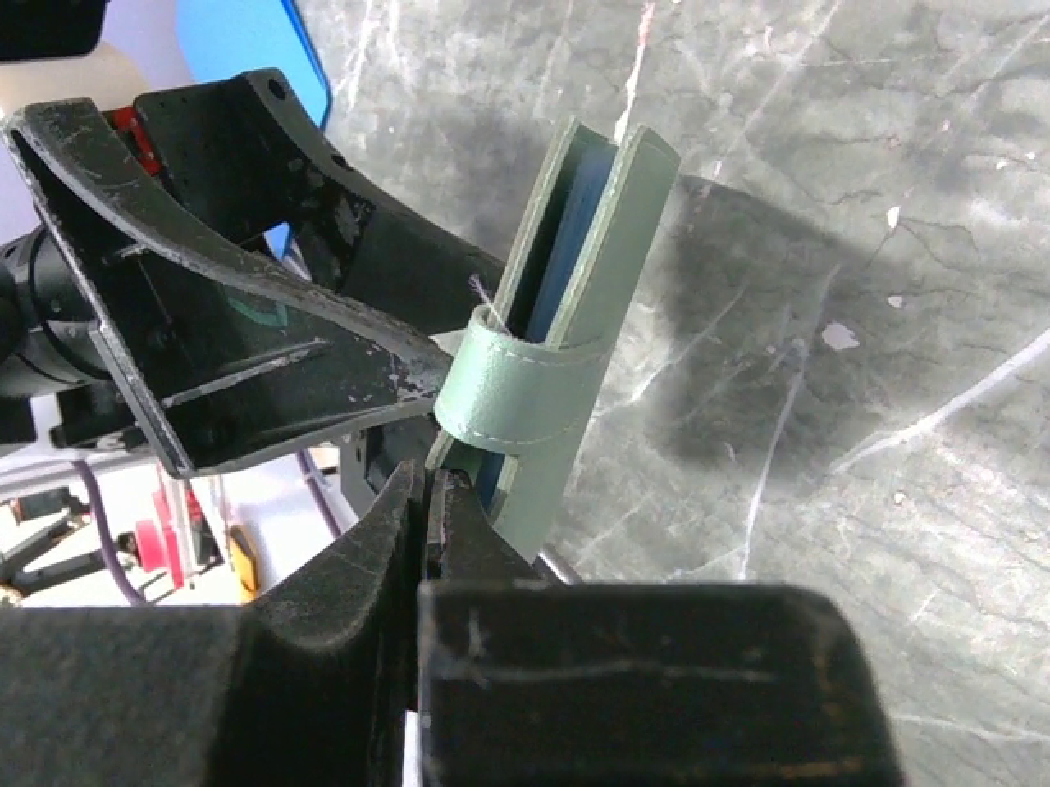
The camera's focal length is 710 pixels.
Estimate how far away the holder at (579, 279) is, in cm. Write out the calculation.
Physical size ≈ 2.6 cm
Edges: (481, 305), (610, 352)
Size in the image = √((610 − 481)² + (352 − 305)²) = 137 px
Depth = focal length × physical size / size in the image = 710 × 2.6 / 137 = 13.5 cm
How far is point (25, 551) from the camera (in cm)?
116.5
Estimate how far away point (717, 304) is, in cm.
19.2
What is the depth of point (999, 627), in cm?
14.6
